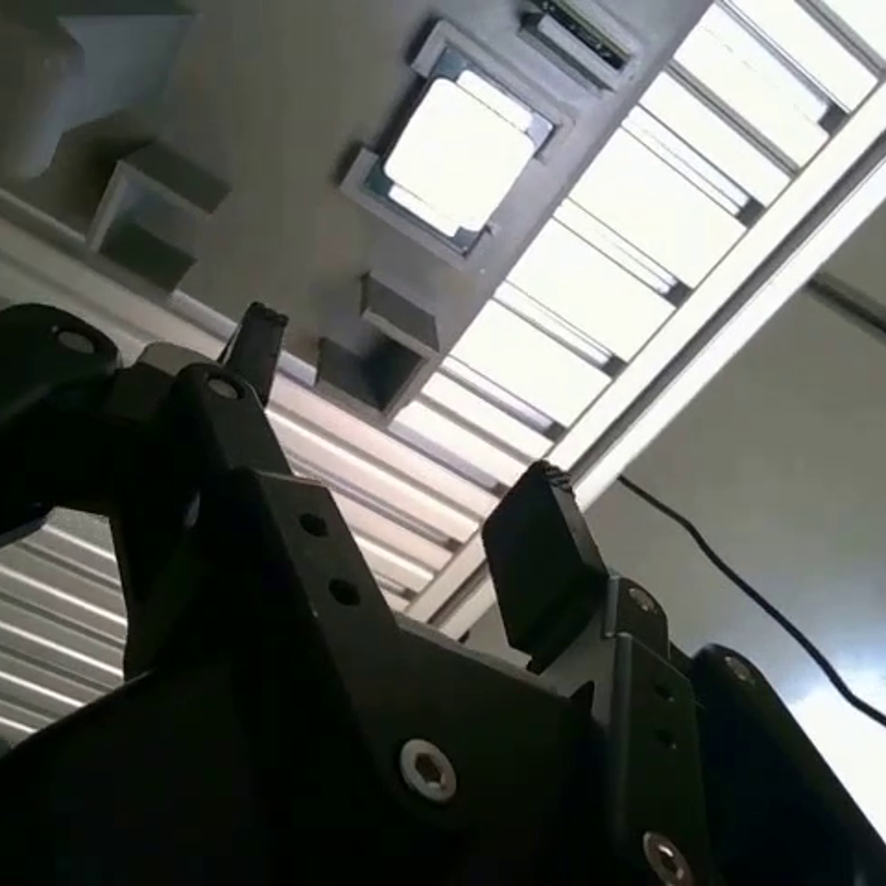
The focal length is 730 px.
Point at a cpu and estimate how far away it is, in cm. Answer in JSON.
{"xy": [458, 152], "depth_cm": 25.3}
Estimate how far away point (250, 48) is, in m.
0.248
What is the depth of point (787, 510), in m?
0.832
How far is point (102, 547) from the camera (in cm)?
37.1
